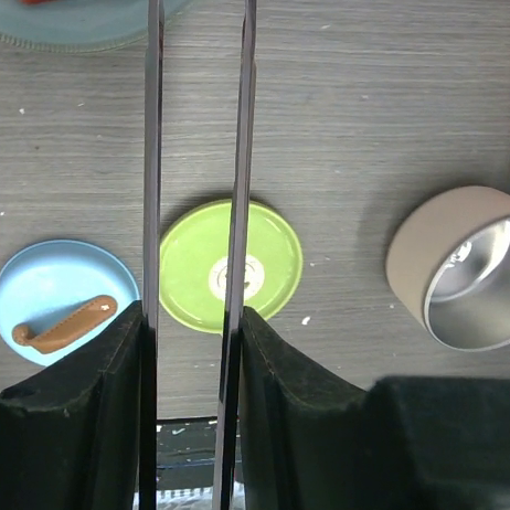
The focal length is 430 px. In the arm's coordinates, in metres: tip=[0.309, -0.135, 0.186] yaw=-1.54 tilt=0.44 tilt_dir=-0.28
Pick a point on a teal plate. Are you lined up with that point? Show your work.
Teal plate: pixel (86, 23)
Going straight down, the gripper lands at: (157, 175)
Gap right in the image ≈ -0.038 m
Gap up in the image ≈ 0.092 m
Image right, in the arm's axes = (cos(yaw), sin(yaw)) = (cos(-1.54), sin(-1.54)) = (0.031, -1.000)
Image up, in the arm's axes = (-sin(yaw), cos(yaw)) = (1.000, 0.031)
Move = gap right * image right + gap up * image up = -0.038 * (0.031, -1.000) + 0.092 * (1.000, 0.031) = (0.091, 0.041) m
Target = tip + move = (0.309, -0.135) + (0.091, 0.041) = (0.400, -0.094) m
Distance to move = sqrt(0.091^2 + 0.041^2) = 0.100 m
Lined up (within 0.02 m)? 0.100 >= 0.02, so no
